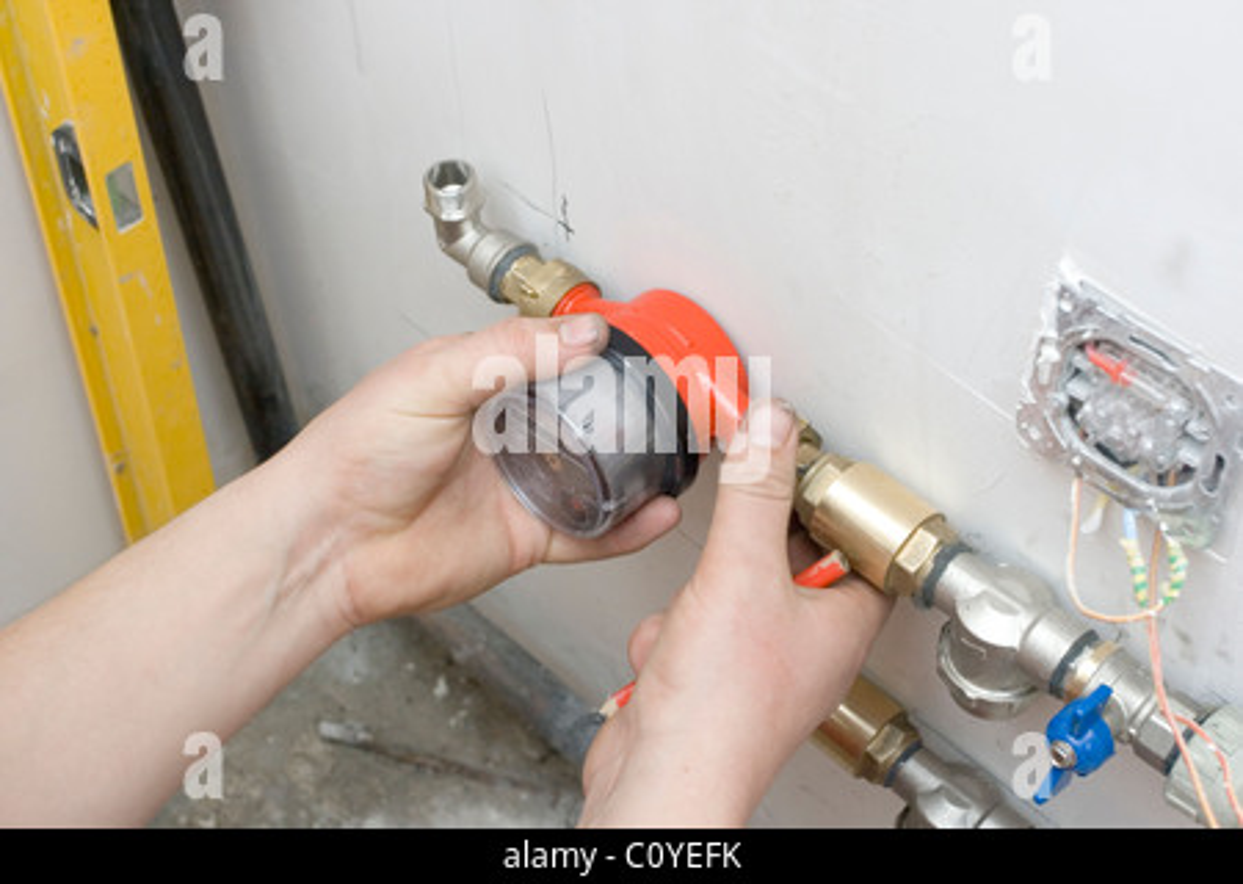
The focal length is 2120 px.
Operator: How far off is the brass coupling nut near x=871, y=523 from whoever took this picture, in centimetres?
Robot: 80.0 centimetres
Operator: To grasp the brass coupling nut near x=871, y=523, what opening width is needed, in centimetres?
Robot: 3.4 centimetres
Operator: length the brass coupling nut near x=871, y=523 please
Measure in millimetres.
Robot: 60 millimetres
